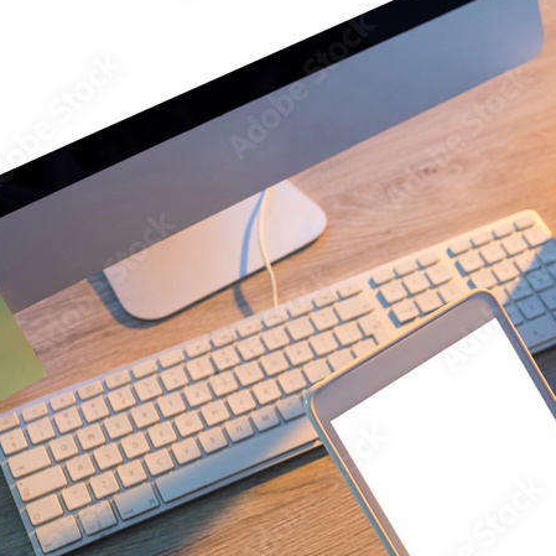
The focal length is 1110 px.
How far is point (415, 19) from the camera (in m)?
0.781
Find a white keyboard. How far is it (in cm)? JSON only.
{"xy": [255, 385], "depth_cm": 75.4}
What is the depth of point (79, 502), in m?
0.709
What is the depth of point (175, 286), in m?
0.829
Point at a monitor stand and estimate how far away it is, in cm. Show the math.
Pixel: (214, 253)
Endpoints: (118, 297), (316, 206)
Size in the image = sqrt((316 - 118)^2 + (297 - 206)^2) = 218 px
Real size ≈ 16.5 cm
Depth = focal length * real size / size in the image = 1110 * 16.5 / 218 = 84.0 cm
